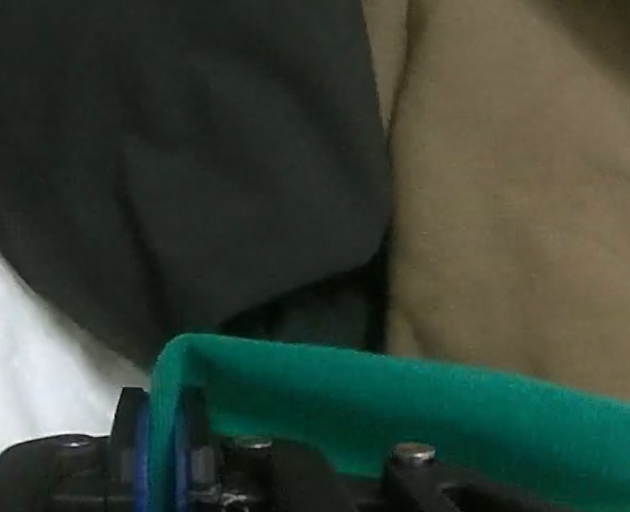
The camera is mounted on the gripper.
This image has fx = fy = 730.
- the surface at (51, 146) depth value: 21.0 cm
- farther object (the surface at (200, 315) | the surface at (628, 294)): the surface at (628, 294)
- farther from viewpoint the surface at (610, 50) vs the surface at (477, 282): the surface at (610, 50)
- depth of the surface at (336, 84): 22.7 cm
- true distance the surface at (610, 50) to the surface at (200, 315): 20.3 cm
